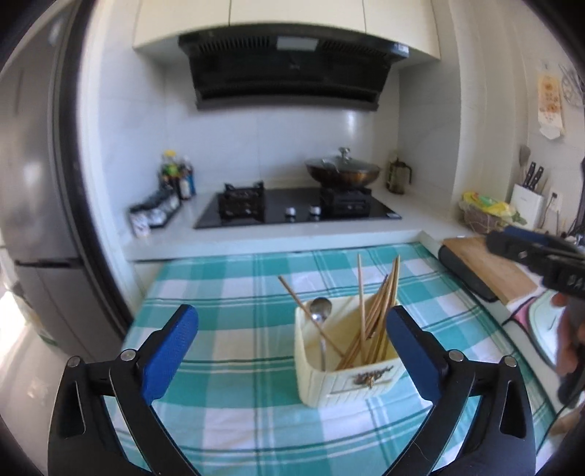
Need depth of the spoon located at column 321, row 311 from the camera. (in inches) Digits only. 12.9
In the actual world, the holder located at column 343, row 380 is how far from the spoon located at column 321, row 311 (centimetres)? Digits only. 11.6
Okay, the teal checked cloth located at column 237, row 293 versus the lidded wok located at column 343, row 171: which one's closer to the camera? teal checked cloth
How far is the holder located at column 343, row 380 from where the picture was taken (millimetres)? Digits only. 234
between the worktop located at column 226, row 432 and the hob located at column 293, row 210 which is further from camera hob
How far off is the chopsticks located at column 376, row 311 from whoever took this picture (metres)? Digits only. 0.327
